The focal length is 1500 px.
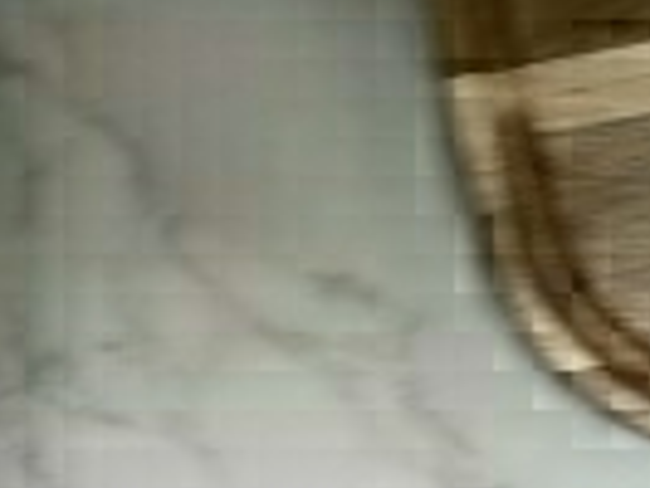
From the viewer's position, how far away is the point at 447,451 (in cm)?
32.4

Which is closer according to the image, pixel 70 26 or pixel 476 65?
pixel 476 65

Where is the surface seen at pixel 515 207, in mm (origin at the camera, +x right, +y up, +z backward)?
(39, 8, -311)

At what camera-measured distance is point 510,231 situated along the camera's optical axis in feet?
1.01

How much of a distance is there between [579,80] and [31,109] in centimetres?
12.1

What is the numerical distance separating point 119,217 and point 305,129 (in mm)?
46

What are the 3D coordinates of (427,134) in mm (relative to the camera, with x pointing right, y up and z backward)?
(22, 24, -328)

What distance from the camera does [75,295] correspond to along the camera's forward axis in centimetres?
33.3

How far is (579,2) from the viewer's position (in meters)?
0.31

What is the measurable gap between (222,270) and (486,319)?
58 mm

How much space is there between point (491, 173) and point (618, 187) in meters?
0.03

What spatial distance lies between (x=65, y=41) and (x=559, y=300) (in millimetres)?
123

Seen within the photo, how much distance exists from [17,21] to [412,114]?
0.09 m

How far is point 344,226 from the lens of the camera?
32.9 centimetres

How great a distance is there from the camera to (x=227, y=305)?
33.0cm

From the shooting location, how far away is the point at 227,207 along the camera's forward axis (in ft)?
1.09

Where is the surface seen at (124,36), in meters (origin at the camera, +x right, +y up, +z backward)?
(-0.045, 0.047, -0.336)

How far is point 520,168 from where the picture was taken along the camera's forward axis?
31.2 centimetres

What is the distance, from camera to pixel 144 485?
1.078ft
